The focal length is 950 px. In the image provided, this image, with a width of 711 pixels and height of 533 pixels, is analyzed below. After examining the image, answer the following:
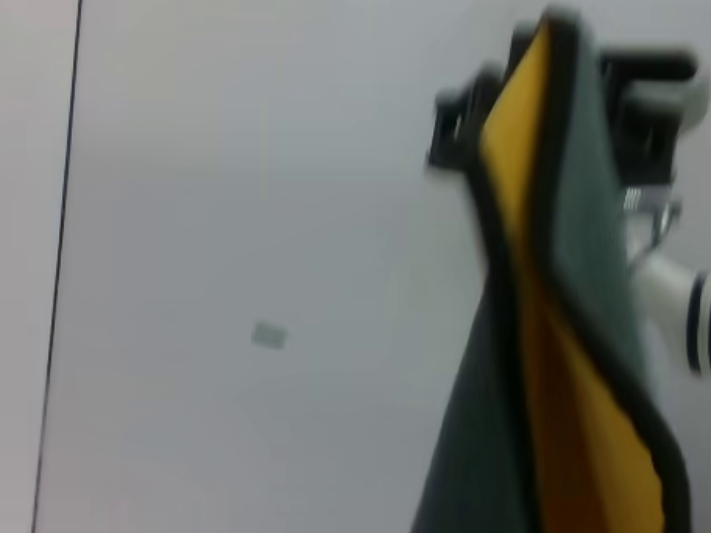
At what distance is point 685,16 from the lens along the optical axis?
1479 mm

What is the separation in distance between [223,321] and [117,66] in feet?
0.813

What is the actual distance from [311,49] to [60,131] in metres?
0.234

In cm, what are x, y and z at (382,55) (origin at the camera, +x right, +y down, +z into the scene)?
(2.5, -19.2, 86.7)

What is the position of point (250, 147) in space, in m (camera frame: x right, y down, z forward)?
(-0.095, -0.108, 0.861)

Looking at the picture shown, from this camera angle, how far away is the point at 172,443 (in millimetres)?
852

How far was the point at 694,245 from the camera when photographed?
1.464m

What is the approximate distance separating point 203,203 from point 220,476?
0.806ft

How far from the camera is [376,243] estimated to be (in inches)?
33.91

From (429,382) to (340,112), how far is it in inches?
10.16

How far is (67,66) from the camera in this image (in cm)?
85.0

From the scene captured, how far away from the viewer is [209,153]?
33.86 inches

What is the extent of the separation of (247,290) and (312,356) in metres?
0.084

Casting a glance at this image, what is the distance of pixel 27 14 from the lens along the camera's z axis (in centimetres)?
79.5

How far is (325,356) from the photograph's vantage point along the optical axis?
857 millimetres

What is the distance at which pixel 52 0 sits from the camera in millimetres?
831

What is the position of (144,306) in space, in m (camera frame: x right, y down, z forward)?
(-0.189, 0.036, 0.855)

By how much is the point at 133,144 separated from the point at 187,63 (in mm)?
88
